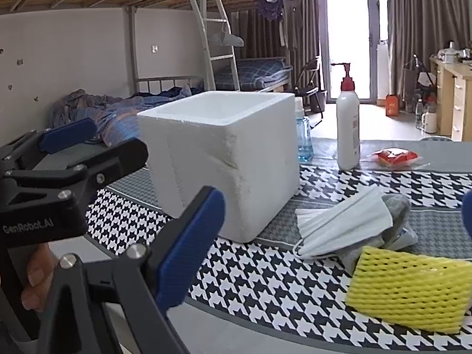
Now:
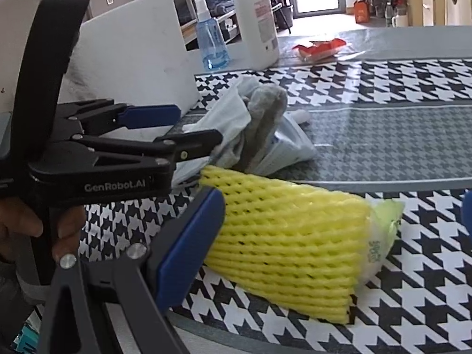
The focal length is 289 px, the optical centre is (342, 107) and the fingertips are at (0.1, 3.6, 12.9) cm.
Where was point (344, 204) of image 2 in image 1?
[465, 267]
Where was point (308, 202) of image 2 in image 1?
[443, 267]
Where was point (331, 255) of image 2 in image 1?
[456, 294]
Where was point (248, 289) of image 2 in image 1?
[394, 321]
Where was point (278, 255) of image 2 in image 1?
[423, 297]
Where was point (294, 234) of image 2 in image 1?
[435, 284]
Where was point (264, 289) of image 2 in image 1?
[408, 319]
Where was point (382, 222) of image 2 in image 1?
out of view
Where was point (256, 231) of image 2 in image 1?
[408, 284]
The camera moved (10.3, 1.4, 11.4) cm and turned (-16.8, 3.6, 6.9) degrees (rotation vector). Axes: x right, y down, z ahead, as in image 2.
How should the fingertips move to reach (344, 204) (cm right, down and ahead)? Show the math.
Match in image 1: (465, 267)
Lens distortion: too large to triangulate
Depth ~ 12.9 cm
Right of the camera ~ 0.1 cm
Down from the camera ~ 4.6 cm
Offset = (right, down, depth) - fingertips = (0.1, 4.6, 12.9) - (0.1, 3.6, 12.9) = (0.0, 1.0, 0.0) cm
Between the fingers? yes
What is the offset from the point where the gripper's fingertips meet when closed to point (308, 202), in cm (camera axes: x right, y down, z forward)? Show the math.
Match in image 1: (443, 267)
Lens distortion: too large to triangulate
Depth ~ 13.5 cm
Right of the camera ~ -1.7 cm
Down from the camera ~ 4.7 cm
Offset = (right, down, depth) - fingertips = (-1.7, 4.7, 13.5) - (0.1, 3.6, 12.9) = (-1.8, 1.1, 0.6) cm
Between the fingers? maybe
